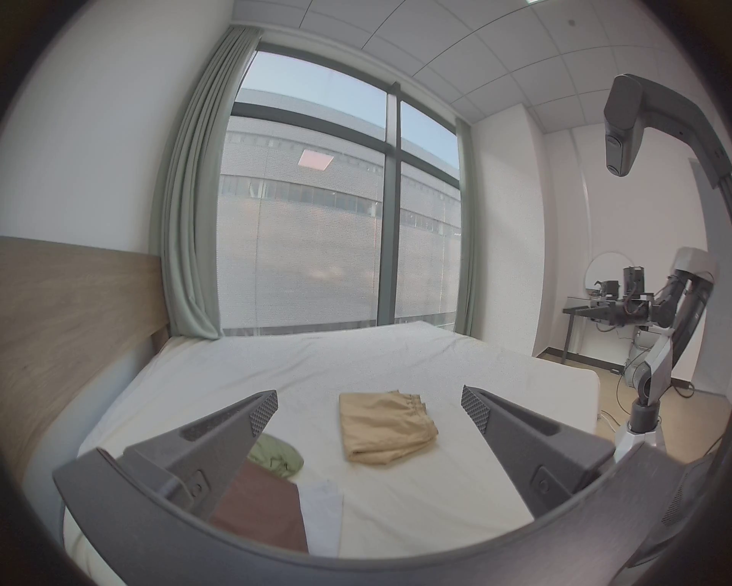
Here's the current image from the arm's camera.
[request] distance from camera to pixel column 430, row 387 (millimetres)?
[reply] 705
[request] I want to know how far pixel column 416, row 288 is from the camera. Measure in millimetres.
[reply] 1870
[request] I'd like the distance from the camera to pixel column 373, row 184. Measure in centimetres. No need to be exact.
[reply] 161
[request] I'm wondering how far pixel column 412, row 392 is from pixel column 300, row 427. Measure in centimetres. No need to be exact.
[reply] 41
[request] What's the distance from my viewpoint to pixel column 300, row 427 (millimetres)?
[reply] 459
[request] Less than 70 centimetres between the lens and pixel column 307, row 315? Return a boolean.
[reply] False
